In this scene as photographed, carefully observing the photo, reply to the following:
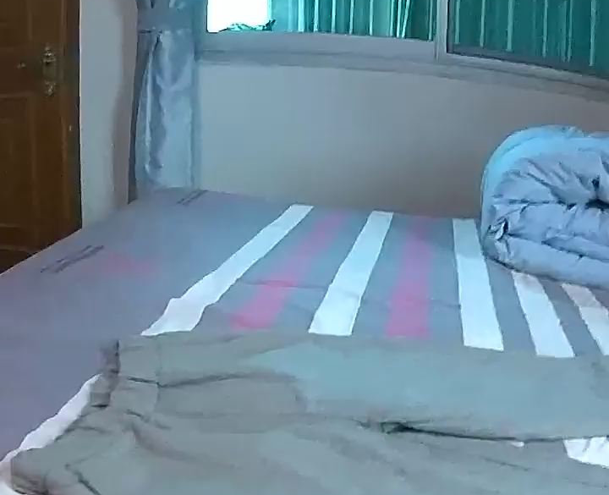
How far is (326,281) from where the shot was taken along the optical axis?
1052mm

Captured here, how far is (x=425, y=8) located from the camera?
6.747 ft

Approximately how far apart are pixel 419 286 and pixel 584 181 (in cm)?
41.8

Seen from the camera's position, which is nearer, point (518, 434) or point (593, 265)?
point (518, 434)

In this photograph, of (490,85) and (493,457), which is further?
(490,85)

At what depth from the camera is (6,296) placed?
913 mm

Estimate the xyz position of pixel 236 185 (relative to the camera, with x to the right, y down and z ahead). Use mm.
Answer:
(-241, -225, 2241)

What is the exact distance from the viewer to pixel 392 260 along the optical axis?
1203 mm

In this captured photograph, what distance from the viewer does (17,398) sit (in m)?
0.611

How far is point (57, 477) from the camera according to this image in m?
0.472

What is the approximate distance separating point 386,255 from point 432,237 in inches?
8.77

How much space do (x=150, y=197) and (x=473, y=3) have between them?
1291 mm

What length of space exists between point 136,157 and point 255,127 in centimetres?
42.8

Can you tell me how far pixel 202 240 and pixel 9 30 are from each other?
154.3 cm

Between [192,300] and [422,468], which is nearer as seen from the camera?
[422,468]

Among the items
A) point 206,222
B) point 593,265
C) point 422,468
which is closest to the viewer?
point 422,468

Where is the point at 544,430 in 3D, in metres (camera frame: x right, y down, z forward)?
(0.261, 0.183, 0.613)

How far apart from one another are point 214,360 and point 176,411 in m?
0.118

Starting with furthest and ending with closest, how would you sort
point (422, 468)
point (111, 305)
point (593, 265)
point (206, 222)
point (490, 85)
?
point (490, 85) > point (206, 222) > point (593, 265) > point (111, 305) > point (422, 468)

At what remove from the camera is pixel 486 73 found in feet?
6.600

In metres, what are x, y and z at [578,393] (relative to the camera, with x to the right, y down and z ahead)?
(0.343, 0.164, 0.706)

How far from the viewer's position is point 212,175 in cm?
225.5

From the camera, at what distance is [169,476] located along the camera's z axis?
1.634ft
